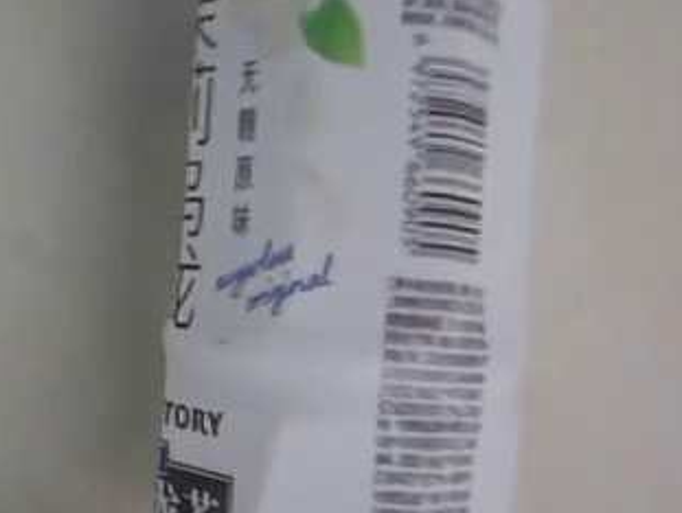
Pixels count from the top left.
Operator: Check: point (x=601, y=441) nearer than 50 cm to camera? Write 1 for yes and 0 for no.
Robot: 1
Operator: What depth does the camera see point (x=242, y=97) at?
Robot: around 16.9 cm
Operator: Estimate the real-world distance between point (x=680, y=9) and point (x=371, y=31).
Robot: around 10.5 cm
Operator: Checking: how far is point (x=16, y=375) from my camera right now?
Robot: around 22.7 cm
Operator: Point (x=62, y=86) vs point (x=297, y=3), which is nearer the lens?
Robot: point (x=297, y=3)
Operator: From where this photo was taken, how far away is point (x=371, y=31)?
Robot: around 16.6 cm
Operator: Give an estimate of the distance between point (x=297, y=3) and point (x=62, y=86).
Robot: around 8.0 cm
